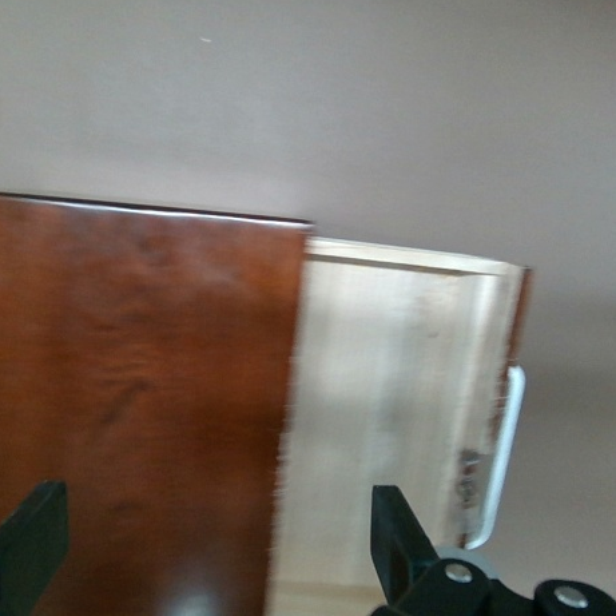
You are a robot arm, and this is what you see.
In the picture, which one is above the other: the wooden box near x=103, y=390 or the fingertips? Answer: The wooden box near x=103, y=390.
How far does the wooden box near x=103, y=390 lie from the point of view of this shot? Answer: ~34.5cm.
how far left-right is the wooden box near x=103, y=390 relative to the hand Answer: 8.9cm left.
